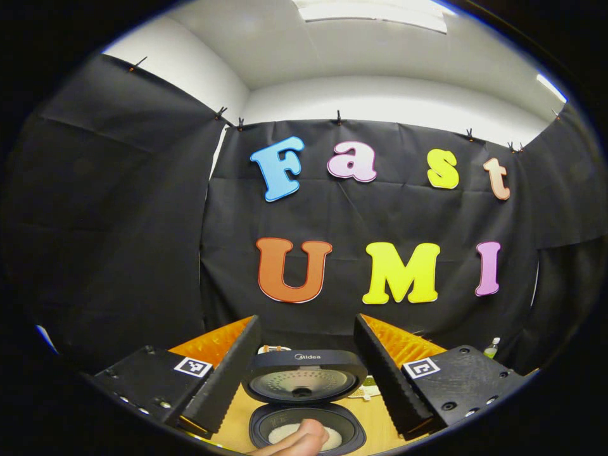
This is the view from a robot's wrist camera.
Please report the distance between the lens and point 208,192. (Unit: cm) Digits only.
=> 87.7
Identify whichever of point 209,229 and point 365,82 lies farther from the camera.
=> point 365,82
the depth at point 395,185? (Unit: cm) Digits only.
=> 81.7
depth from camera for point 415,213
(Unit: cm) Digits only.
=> 78.4
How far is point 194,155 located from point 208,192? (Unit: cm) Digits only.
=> 21.4
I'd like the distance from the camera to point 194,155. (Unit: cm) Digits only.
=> 77.4
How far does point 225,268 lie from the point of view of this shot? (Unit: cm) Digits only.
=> 80.7
